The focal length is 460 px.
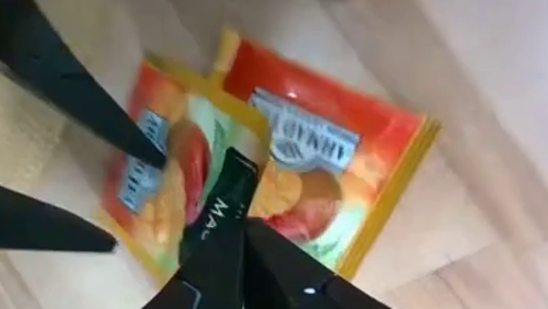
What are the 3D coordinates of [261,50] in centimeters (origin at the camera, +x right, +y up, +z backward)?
(-0.4, 3.1, -13.7)

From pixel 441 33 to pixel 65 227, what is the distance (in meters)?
0.11

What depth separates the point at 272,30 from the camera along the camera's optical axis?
13.7 cm

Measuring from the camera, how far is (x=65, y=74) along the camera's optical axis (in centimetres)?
10.6

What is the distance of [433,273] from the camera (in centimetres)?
13.9

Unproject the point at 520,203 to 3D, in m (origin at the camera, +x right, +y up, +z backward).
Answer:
(0.064, -0.013, -0.131)

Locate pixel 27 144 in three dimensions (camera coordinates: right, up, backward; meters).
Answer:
(-0.094, 0.004, -0.163)

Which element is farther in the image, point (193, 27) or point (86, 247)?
point (193, 27)

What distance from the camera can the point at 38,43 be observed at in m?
0.10

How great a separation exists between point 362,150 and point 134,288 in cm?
9.6

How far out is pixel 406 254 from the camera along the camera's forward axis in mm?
140

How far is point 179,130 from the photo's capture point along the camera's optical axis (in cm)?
13.2

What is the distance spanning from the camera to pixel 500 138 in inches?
5.10

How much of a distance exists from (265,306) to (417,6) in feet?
0.29

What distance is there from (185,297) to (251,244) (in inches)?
1.02

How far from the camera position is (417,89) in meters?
0.13

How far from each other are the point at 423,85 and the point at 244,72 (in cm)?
5.0

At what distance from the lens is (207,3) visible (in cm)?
14.0

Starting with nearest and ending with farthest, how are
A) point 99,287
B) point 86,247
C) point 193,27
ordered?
1. point 86,247
2. point 193,27
3. point 99,287

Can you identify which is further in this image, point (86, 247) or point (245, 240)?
point (86, 247)

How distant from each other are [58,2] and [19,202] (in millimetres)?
76

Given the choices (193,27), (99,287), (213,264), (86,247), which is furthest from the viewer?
(99,287)
